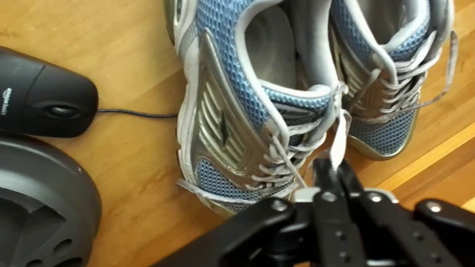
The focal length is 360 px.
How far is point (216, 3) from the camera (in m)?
0.174
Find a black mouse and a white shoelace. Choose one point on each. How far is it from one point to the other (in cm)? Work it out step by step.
Black mouse: pixel (23, 95), depth ≈ 25.5 cm
White shoelace: pixel (403, 71), depth ≈ 25.1 cm
Difference in the image plane ≈ 27.1 cm
Depth difference = 25.5 - 25.1 = 0.4 cm
Total distance = sqrt(difference in the image plane^2 + depth difference^2) = sqrt(27.1^2 + 0.4^2) = 27.1 cm
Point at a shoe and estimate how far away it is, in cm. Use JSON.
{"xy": [392, 8], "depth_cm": 29.6}
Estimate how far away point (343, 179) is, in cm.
14.6
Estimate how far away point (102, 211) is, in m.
0.362
